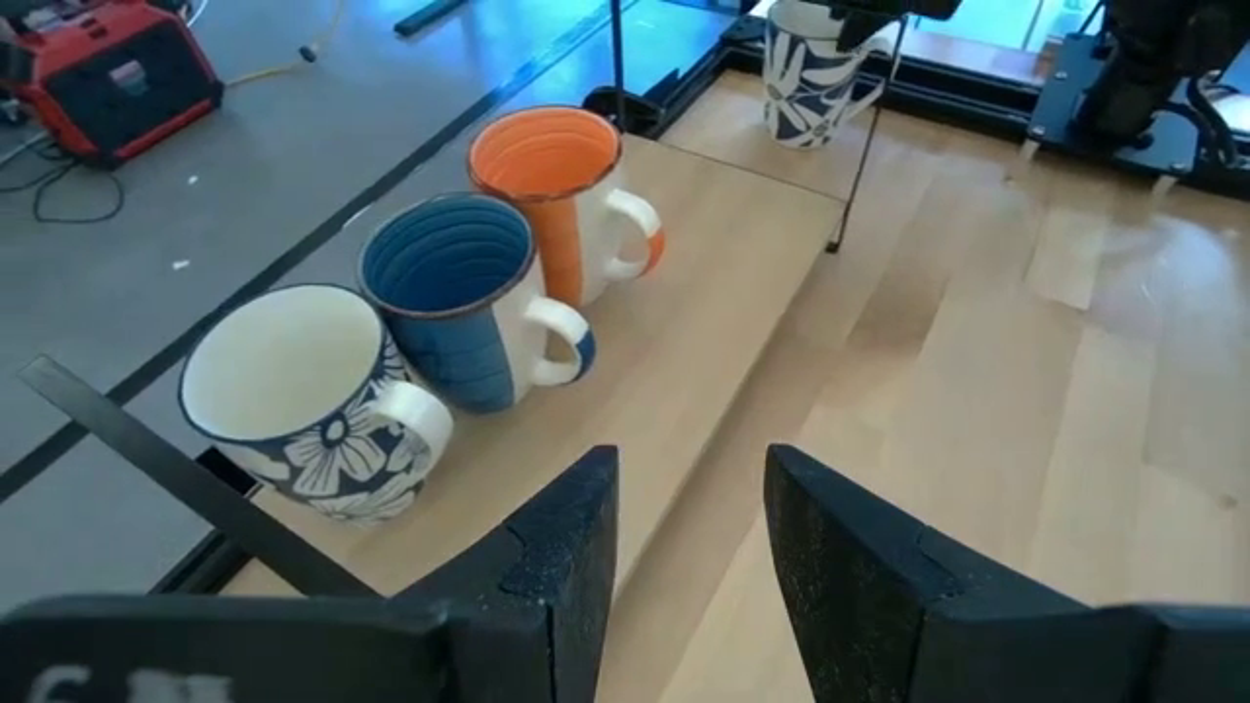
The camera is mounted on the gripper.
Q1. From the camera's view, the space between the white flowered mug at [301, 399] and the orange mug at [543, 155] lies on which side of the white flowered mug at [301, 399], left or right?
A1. right

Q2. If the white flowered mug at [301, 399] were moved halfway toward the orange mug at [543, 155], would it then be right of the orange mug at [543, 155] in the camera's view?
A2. no

